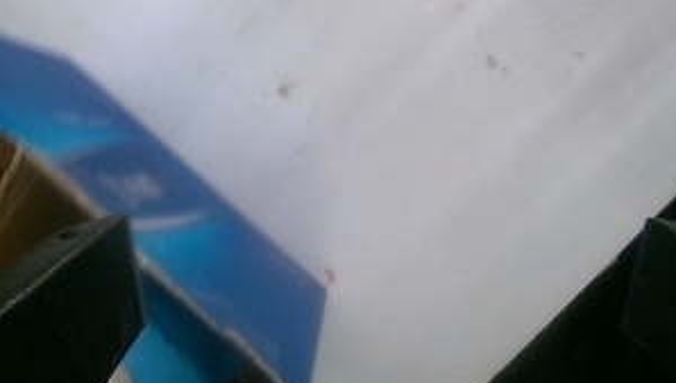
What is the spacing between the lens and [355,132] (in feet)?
1.141

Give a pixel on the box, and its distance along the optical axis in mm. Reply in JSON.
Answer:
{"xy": [193, 250], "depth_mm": 234}

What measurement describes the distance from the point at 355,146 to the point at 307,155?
0.034 meters

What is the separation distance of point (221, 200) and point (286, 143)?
2.38 inches

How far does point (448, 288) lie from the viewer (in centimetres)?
35.8

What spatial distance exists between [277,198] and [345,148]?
0.197ft

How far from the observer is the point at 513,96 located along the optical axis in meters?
0.344

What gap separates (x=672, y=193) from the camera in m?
0.350

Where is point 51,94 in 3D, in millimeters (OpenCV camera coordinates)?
(-151, -51, 259)

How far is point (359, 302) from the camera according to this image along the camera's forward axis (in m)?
0.360

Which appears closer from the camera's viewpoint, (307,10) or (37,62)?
(37,62)

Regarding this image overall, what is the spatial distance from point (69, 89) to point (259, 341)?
19.0cm

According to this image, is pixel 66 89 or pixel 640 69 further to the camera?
pixel 640 69

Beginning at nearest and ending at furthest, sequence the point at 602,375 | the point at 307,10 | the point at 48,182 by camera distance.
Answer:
the point at 48,182
the point at 307,10
the point at 602,375

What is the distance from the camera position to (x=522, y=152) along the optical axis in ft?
1.141

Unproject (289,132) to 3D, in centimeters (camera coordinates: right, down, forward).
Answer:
(-3.4, -4.1, 34.8)

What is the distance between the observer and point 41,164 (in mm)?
190

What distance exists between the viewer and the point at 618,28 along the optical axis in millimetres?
339
